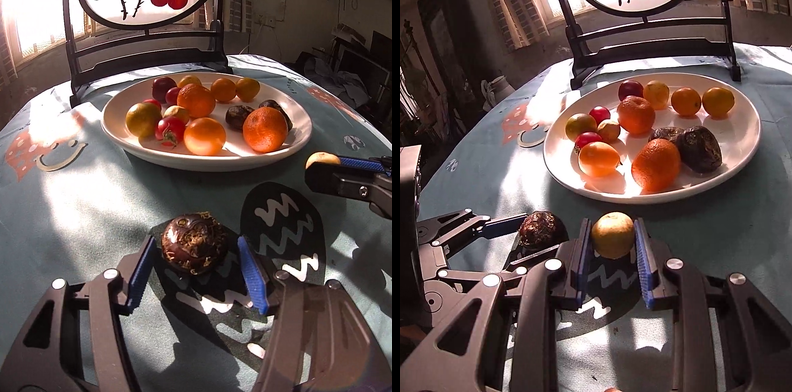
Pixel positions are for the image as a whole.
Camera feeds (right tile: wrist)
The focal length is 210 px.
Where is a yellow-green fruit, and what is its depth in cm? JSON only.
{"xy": [613, 234], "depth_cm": 10.8}
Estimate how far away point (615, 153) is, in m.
0.200
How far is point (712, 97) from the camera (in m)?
0.223
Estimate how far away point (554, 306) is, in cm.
6.2
